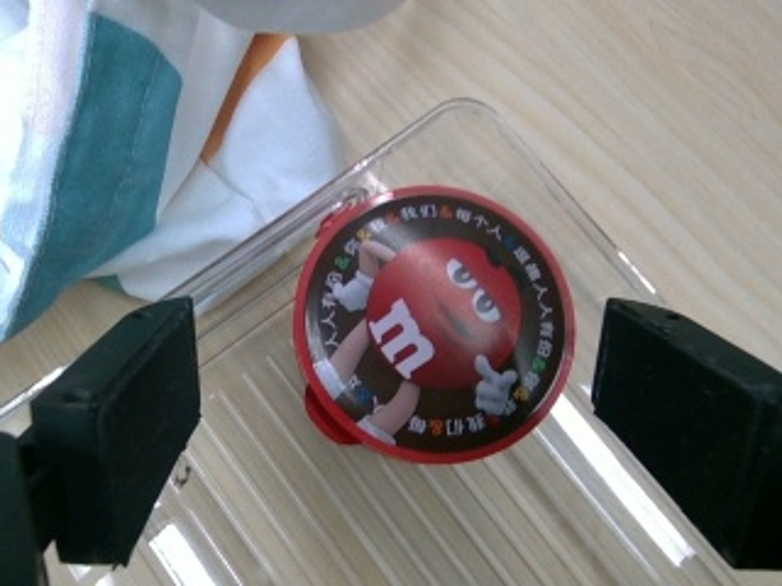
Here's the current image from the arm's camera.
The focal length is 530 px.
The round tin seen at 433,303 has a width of 6.1 cm.
